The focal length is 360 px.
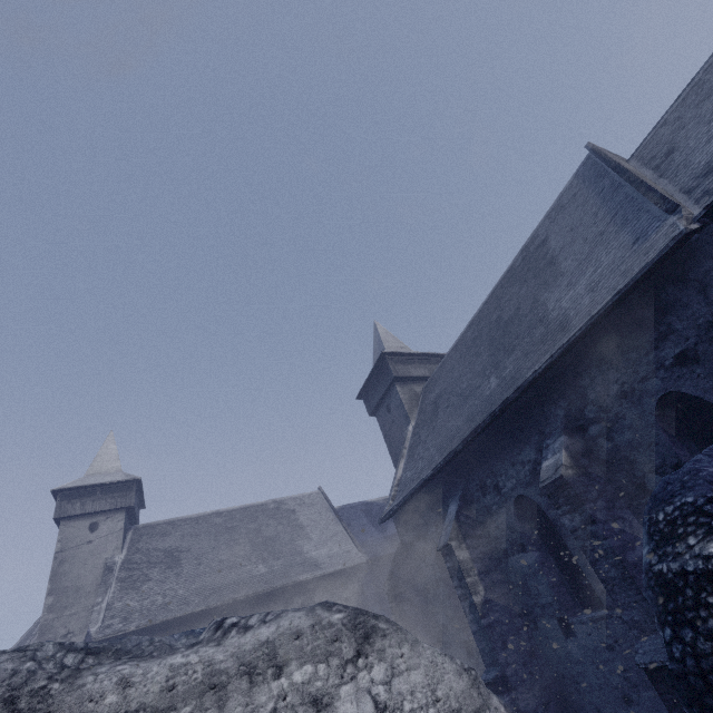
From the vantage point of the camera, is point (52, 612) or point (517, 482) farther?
point (52, 612)

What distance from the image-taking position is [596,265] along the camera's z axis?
8164 mm

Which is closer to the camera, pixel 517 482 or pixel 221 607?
pixel 517 482

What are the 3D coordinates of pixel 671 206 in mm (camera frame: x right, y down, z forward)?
(5728, -2727, 6488)

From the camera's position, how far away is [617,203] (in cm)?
849

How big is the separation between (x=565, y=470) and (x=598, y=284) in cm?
403

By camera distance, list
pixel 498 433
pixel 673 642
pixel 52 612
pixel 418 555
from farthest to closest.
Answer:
pixel 52 612 → pixel 418 555 → pixel 498 433 → pixel 673 642

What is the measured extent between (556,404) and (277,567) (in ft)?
59.5

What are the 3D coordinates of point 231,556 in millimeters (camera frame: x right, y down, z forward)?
(-7174, 11447, 20406)

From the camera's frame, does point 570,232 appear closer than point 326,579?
Yes

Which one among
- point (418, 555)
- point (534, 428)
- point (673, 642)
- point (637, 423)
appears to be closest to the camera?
point (673, 642)

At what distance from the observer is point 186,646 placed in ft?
9.37

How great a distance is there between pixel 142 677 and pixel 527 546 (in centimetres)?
909

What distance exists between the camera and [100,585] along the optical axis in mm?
17656

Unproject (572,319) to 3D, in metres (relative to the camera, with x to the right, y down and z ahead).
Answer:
(4.89, -0.85, 8.09)

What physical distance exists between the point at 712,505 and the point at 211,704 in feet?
14.9

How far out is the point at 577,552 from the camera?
786cm

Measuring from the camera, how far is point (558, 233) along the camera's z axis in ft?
36.5

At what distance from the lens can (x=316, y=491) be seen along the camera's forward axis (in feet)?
89.7

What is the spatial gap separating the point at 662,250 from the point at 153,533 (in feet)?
87.6

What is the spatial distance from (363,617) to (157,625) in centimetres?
1904

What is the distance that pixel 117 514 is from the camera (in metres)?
20.9

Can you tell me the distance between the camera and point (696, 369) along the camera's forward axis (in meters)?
6.02
